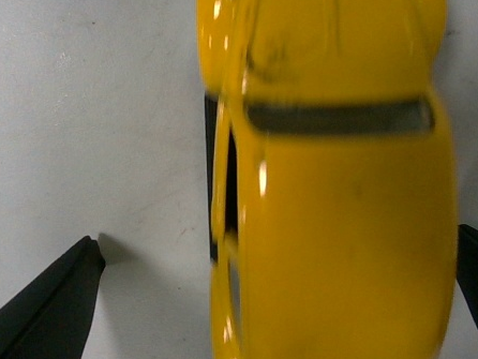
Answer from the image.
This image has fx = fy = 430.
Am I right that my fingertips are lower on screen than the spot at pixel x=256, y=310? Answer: No.
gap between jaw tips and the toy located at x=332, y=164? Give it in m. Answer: It's 0.041 m.
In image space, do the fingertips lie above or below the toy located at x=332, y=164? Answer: In the picture, the fingertips are below the toy located at x=332, y=164.
